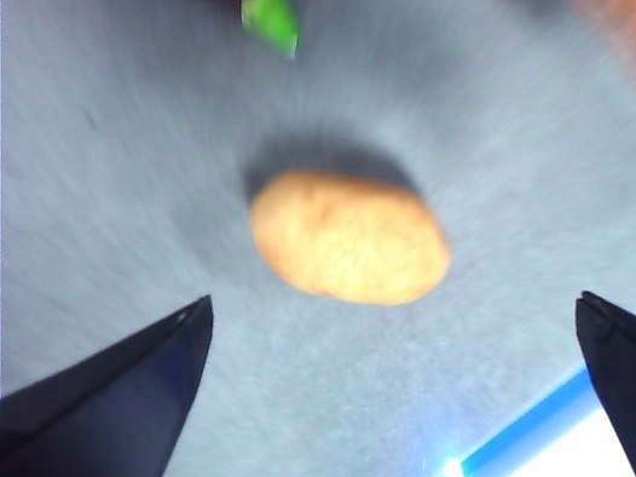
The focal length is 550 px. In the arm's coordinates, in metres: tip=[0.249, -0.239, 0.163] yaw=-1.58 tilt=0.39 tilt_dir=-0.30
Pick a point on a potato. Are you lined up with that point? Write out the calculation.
Potato: at (348, 239)
Spot straight below the gripper: (369, 268)
Error right in the image ~ -0.008 m
Error up in the image ~ 0.012 m
Image right, in the arm's axes = (cos(yaw), sin(yaw)) = (cos(-1.58), sin(-1.58)) = (-0.009, -1.000)
Image up, in the arm's axes = (-sin(yaw), cos(yaw)) = (1.000, -0.009)
Move = error right * image right + error up * image up = -0.008 * (-0.009, -1.000) + 0.012 * (1.000, -0.009) = (0.012, 0.008) m
Goal = tip + move = (0.249, -0.239) + (0.012, 0.008) = (0.261, -0.231) m
Distance to move = sqrt(0.012**2 + 0.008**2) = 0.014 m
Lined up (within 0.02 m)? 0.014 < 0.02, so yes
